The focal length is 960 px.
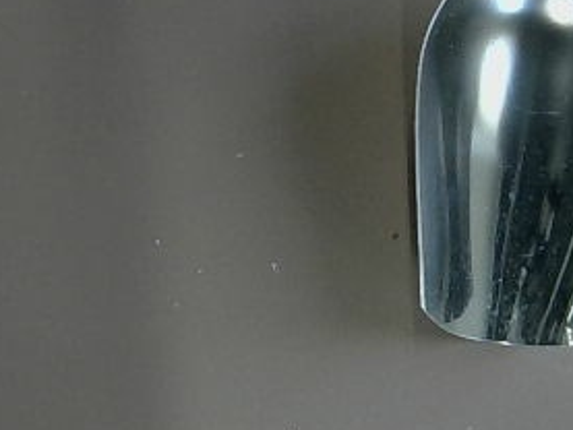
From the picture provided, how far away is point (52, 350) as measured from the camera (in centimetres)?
35.2

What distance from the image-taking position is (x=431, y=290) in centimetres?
34.1

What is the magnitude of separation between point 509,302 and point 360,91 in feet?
0.302

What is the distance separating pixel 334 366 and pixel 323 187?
6.6 centimetres

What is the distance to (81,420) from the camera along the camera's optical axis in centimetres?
35.4

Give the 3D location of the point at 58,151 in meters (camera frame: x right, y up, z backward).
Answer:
(-0.082, 0.023, -0.346)

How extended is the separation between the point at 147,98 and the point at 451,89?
0.356 feet

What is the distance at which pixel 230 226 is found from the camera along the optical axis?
349 mm

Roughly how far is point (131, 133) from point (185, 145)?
0.066 ft

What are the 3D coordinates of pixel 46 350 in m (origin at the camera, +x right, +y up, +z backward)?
(-0.088, -0.049, -0.352)

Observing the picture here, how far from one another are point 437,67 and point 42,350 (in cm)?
17.5

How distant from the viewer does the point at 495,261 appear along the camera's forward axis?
33.7 cm

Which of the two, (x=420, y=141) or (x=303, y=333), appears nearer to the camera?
(x=420, y=141)

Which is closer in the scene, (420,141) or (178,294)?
(420,141)

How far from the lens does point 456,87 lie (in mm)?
319

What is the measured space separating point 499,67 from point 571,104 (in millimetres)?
28

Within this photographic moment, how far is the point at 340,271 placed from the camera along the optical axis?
13.79 inches

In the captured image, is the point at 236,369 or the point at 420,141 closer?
the point at 420,141

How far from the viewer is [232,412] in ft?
1.163

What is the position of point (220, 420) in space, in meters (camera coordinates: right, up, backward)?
(-0.024, -0.075, -0.355)

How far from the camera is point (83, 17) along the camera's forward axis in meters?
0.342
